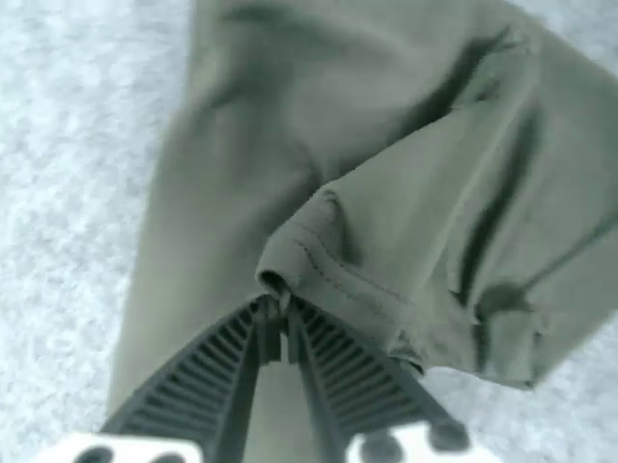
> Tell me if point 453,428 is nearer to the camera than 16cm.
yep
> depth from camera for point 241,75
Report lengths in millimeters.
167
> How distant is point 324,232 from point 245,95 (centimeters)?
6.4
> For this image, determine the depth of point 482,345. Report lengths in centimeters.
16.7
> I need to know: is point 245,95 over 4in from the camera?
yep
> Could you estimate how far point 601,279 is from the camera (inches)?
6.5
